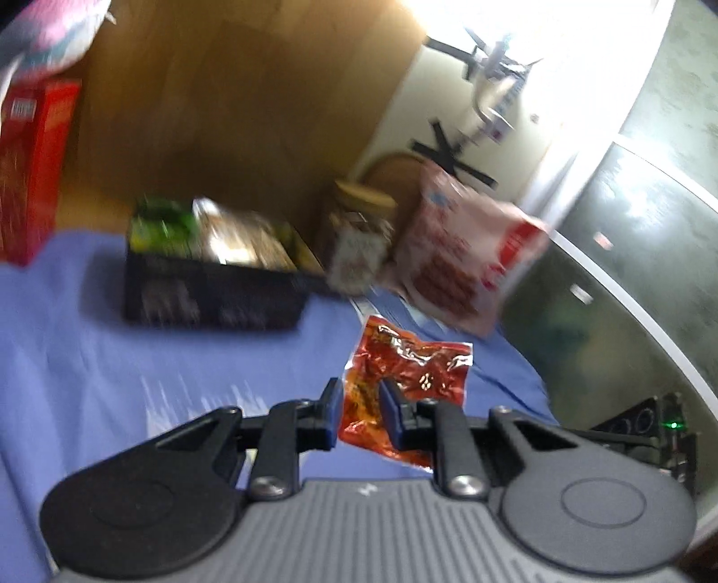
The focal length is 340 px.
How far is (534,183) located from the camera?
0.657 metres

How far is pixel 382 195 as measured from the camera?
18.72 inches

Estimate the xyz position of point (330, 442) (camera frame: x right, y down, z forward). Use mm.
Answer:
(-11, 40, 94)

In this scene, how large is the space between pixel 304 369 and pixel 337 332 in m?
0.092

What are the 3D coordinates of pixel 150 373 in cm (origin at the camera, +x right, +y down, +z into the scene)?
(-18.3, 5.5, 23.8)

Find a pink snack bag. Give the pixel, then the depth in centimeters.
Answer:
[466,265], 51.9 centimeters

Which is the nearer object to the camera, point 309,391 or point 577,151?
point 309,391

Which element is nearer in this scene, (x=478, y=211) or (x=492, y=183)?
(x=478, y=211)

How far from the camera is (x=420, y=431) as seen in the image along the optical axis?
95 millimetres

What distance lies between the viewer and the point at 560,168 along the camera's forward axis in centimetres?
60.4

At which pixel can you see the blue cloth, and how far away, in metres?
[90,358], 0.207 metres

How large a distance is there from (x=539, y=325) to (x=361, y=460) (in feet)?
1.770

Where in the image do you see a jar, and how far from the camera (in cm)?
(361, 242), 45.4 cm

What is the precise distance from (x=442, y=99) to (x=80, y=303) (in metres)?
0.563

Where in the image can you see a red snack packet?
(406, 373)

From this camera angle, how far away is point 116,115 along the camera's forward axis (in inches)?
10.69

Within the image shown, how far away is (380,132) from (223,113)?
0.766 feet

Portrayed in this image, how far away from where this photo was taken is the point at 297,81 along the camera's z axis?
0.348m

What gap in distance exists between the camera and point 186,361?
0.270 metres

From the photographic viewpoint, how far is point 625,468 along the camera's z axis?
5.2 cm
